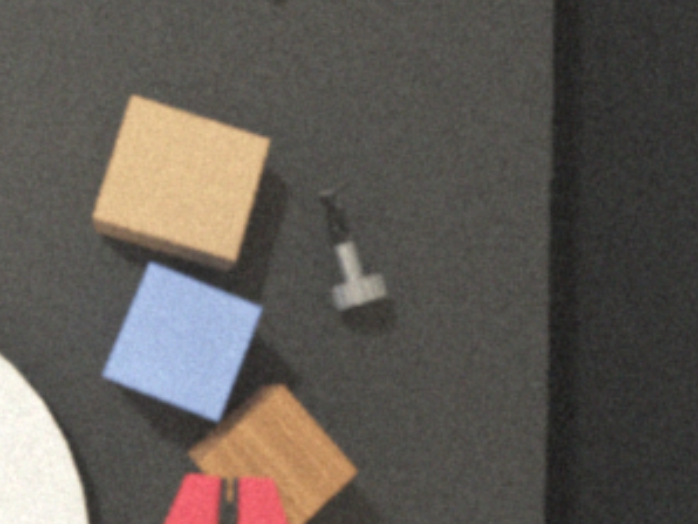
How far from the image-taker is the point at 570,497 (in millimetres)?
895

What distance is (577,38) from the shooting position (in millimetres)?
1009

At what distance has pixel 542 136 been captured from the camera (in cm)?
45.8

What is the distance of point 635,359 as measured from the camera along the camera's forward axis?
82.1 centimetres

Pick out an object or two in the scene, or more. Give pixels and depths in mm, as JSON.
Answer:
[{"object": "box", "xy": [181, 183], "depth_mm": 353}, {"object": "bolt", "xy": [347, 258], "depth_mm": 386}, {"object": "cube", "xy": [183, 342], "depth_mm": 317}]

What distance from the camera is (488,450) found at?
1.354 feet

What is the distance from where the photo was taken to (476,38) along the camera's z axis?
0.456 metres
